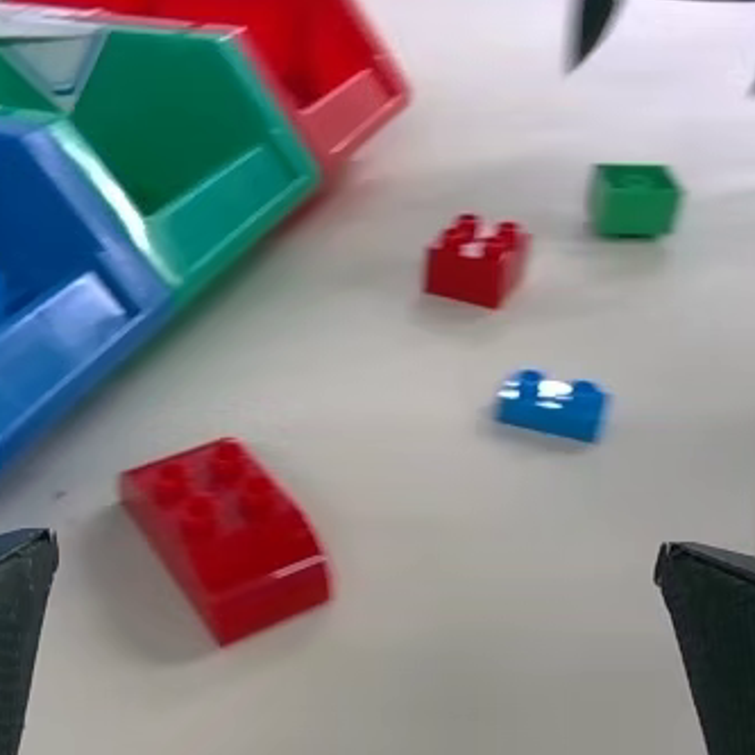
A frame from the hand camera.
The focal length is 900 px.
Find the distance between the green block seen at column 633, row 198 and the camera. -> 36.1 cm
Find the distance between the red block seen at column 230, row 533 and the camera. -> 21.5 cm
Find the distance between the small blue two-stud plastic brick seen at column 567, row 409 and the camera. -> 26.4 cm
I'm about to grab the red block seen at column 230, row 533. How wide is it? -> 3.4 cm
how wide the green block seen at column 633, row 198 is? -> 3.6 cm
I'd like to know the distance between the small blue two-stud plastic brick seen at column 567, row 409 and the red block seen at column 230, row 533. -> 11.4 cm
